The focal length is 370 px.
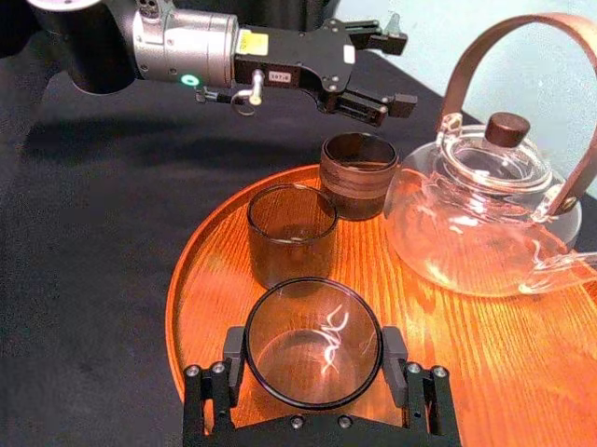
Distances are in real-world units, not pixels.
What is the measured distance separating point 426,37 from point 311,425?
662 millimetres

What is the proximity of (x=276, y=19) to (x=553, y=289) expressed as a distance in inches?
34.42

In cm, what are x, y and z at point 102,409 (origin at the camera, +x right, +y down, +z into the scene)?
(-11.9, 10.8, 21.8)

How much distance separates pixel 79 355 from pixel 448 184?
282 millimetres

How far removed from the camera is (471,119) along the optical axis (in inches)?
21.10

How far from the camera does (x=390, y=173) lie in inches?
12.54

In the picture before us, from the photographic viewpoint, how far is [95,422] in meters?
0.213

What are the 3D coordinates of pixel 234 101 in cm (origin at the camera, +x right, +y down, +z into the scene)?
(-5.4, -10.5, 30.1)

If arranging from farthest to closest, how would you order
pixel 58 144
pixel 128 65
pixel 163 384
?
pixel 58 144 → pixel 128 65 → pixel 163 384

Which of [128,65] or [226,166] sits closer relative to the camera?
[128,65]

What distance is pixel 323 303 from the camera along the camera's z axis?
0.667 ft

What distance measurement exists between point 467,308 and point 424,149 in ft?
0.435

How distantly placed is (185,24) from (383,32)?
0.175 m

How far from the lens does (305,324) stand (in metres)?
0.213

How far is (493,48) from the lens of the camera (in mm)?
492

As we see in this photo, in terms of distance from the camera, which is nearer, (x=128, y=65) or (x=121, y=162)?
(x=128, y=65)

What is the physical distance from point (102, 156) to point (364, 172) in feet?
1.031

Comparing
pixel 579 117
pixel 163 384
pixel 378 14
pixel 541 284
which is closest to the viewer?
pixel 163 384

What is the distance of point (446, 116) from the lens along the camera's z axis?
30.2cm

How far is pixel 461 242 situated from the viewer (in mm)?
263

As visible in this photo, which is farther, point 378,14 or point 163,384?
point 378,14

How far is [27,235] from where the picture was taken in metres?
0.329

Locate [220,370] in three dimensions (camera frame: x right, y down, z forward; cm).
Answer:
(-3.4, 6.0, 15.4)
